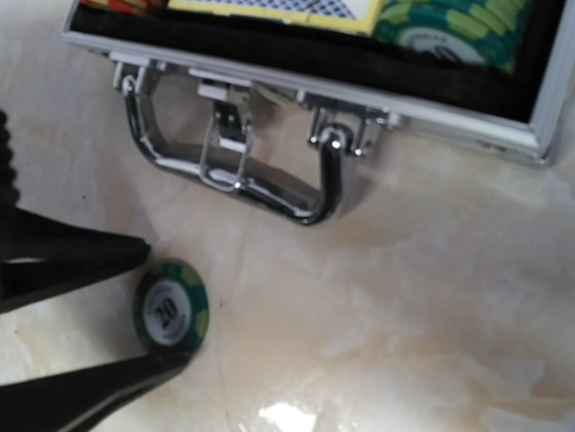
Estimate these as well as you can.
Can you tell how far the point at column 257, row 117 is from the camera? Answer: 19.3 cm
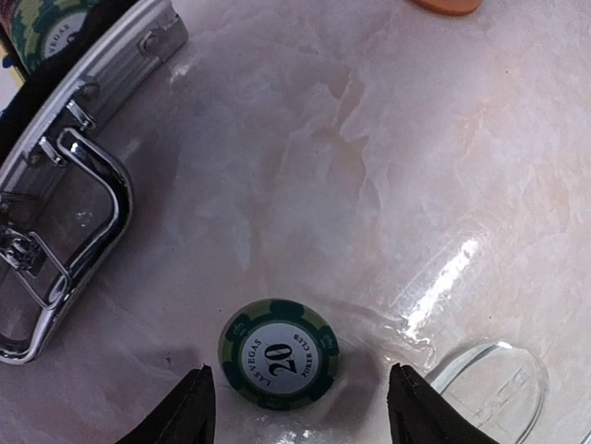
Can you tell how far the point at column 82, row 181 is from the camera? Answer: 10.9 cm
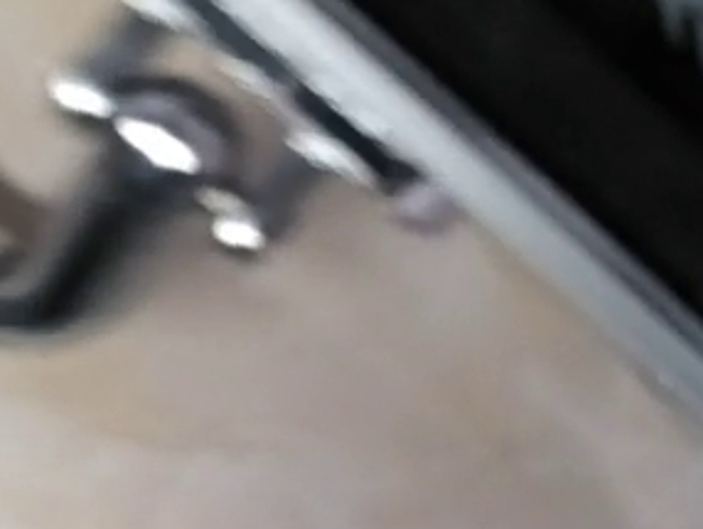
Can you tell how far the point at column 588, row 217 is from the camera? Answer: 8.4 cm
